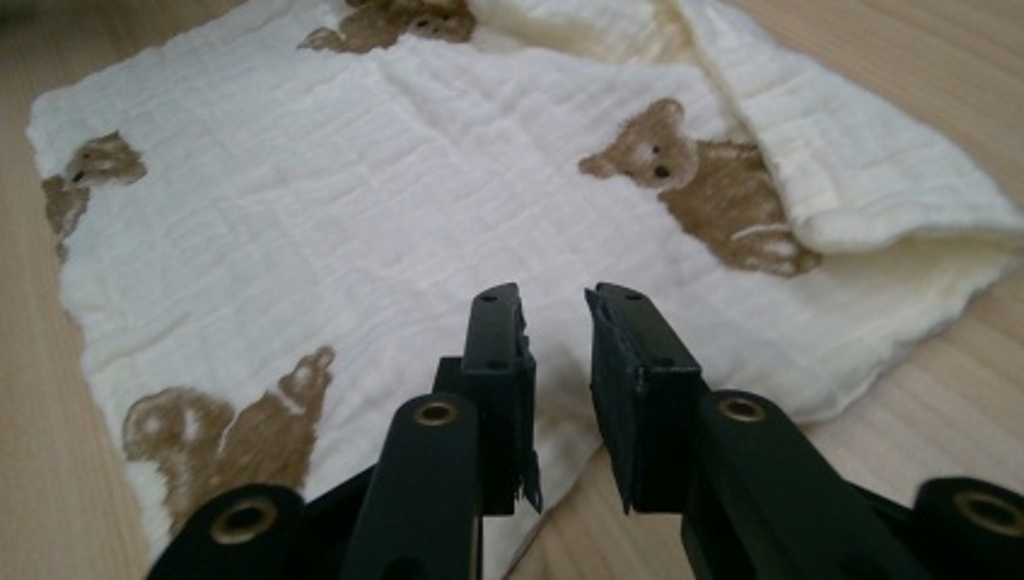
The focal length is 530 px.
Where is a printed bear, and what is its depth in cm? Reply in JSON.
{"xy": [708, 175], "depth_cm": 17.0}
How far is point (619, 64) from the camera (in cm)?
20.1
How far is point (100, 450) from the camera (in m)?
0.150
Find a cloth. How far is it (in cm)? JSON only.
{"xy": [300, 192], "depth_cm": 18.9}
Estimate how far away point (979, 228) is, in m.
0.142
